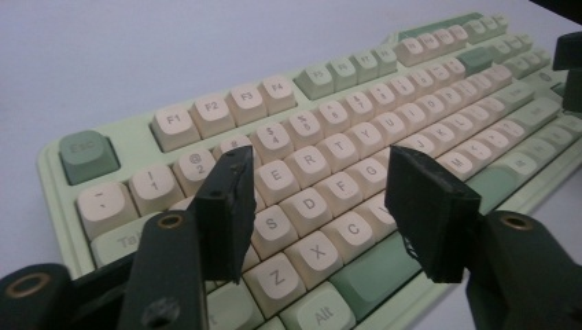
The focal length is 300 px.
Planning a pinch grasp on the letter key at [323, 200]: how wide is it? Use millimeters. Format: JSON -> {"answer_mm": 17}
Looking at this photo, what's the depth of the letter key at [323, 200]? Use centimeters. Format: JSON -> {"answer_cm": 12.9}
